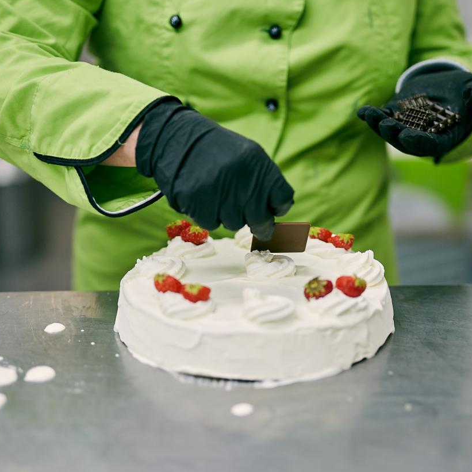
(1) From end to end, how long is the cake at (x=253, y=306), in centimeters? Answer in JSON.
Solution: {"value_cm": 25.6}
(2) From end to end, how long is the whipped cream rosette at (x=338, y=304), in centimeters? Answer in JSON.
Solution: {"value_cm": 5.5}
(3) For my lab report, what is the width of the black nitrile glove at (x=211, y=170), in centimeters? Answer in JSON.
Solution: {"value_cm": 8.6}
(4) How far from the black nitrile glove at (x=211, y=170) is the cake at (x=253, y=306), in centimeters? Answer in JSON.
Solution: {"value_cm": 13.1}
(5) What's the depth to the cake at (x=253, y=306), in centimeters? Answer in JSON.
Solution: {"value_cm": 101.2}
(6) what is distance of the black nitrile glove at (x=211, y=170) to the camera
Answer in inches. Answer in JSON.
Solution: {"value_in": 38.7}
